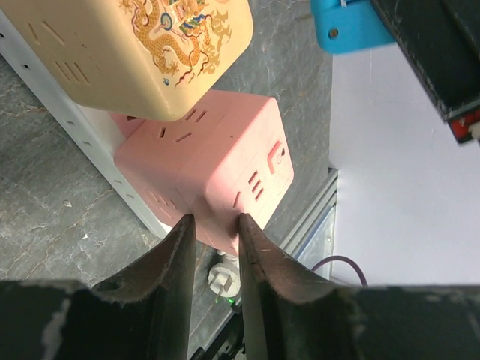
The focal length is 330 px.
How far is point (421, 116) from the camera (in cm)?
44.8
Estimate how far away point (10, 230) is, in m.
0.154
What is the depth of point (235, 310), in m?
0.367
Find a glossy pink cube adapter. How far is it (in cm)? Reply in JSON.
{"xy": [204, 164], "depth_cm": 13.1}
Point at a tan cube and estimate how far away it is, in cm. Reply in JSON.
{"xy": [136, 55], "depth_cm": 8.3}
